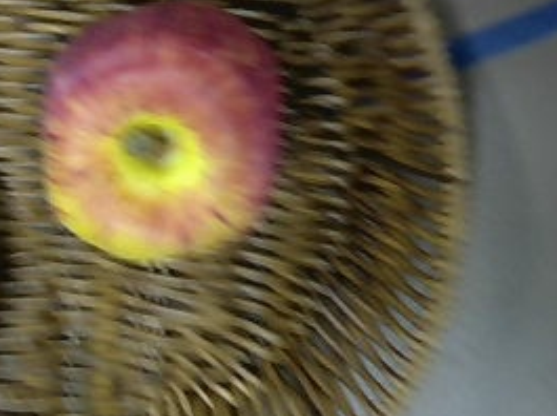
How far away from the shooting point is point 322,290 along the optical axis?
313 millimetres

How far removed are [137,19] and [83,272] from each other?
105 mm

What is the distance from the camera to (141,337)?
0.327 m

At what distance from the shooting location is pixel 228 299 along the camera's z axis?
321mm

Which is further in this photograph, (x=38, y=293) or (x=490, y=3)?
(x=38, y=293)

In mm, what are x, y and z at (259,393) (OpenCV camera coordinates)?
(-6, 60, 322)

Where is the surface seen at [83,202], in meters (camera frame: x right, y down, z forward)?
(-0.050, -0.002, 0.254)

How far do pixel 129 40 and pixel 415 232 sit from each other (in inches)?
3.95

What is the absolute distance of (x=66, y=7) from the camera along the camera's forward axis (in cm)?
30.5

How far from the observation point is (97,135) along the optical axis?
247 mm

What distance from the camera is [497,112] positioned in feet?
0.991

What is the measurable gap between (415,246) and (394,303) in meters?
0.019

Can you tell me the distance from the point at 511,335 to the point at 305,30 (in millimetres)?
120

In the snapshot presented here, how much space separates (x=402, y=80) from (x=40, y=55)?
11.6cm

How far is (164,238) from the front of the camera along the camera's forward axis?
25.5 cm

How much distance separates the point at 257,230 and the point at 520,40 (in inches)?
4.03

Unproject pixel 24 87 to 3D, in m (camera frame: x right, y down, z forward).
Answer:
(-0.080, -0.038, 0.312)

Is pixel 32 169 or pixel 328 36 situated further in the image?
pixel 32 169

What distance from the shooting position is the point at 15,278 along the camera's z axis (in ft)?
1.072

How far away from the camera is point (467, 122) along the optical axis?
0.304 meters
